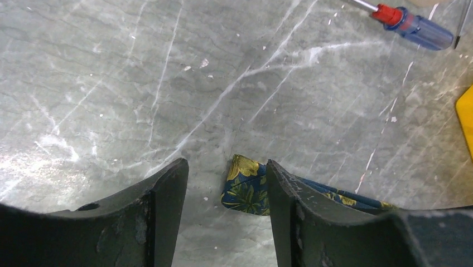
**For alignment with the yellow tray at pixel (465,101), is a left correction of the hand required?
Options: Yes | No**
No

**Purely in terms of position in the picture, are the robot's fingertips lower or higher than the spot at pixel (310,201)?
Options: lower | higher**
higher

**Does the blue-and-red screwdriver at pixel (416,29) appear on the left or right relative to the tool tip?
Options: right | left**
right

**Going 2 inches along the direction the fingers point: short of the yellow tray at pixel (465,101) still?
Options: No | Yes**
Yes

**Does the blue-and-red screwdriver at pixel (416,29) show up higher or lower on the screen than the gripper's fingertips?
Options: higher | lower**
higher

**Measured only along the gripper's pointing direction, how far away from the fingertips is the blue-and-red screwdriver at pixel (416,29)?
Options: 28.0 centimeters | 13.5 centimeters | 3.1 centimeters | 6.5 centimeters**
13.5 centimeters

